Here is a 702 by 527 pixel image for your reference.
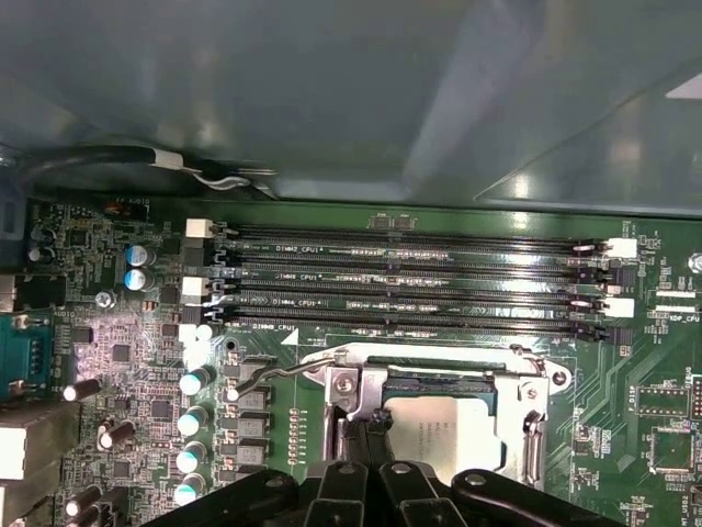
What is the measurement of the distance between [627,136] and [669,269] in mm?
111

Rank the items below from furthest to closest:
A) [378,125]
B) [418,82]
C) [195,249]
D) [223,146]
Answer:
1. [195,249]
2. [223,146]
3. [378,125]
4. [418,82]

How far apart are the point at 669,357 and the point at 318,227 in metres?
0.14

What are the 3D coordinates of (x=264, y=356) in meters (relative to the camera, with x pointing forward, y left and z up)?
(0.169, 0.033, -0.034)

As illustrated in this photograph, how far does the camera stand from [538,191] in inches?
5.45

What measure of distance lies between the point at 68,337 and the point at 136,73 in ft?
0.45

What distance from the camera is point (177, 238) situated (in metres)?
0.17

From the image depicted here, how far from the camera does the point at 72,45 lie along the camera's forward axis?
66mm

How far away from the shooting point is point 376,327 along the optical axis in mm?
168

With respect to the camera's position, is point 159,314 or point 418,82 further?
point 159,314

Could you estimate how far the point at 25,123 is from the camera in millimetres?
99

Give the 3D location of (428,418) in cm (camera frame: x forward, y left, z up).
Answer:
(16.1, -2.9, -5.5)

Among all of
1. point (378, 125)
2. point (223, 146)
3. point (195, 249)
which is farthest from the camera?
point (195, 249)

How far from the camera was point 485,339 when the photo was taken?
0.17 meters

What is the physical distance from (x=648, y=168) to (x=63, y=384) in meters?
0.21

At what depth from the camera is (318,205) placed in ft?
0.55

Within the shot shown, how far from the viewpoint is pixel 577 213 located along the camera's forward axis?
165 mm

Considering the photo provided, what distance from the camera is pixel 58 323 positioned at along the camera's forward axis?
0.17 metres

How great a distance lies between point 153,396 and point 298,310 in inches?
2.65

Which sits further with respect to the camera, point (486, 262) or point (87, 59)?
point (486, 262)

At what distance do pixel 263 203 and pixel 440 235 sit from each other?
69 mm

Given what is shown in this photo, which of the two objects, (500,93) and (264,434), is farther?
(264,434)

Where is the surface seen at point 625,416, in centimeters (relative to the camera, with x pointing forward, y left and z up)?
(16.7, -10.7, -5.7)
